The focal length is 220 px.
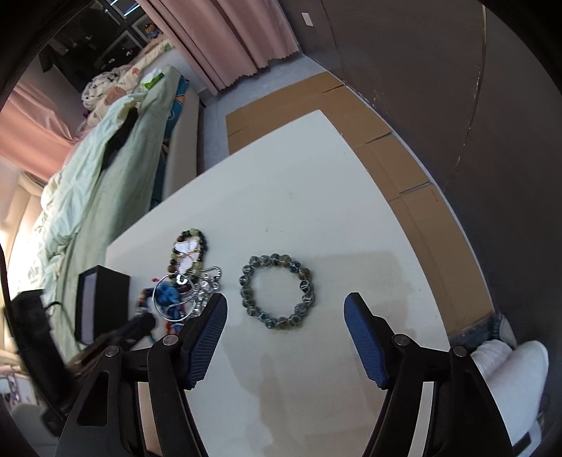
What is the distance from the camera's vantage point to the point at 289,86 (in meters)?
1.03

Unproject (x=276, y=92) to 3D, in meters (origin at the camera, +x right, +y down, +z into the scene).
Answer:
(-0.044, -0.874, 1.049)

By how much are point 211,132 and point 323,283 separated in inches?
50.26

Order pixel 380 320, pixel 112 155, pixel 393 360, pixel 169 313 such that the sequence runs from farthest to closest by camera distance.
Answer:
pixel 112 155, pixel 169 313, pixel 380 320, pixel 393 360

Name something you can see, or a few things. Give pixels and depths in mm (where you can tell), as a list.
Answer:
- grey-green bead bracelet (278,292)
- black box (102,302): 202 mm

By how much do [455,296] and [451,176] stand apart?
0.34m

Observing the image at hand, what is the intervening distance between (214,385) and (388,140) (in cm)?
85.6

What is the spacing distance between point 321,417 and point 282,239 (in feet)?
0.50

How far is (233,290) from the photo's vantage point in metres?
0.19

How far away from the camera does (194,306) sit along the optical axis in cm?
20.0

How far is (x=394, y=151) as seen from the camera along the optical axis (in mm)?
653

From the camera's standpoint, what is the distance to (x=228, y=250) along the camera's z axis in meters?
0.21

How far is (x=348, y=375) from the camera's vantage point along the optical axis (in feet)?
0.42

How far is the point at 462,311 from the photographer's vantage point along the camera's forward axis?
419 millimetres

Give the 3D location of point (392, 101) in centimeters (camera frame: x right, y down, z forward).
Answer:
(38.2, -49.4, 57.3)

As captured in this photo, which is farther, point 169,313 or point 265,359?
point 169,313

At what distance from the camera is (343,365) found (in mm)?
134

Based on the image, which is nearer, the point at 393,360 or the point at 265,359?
the point at 393,360
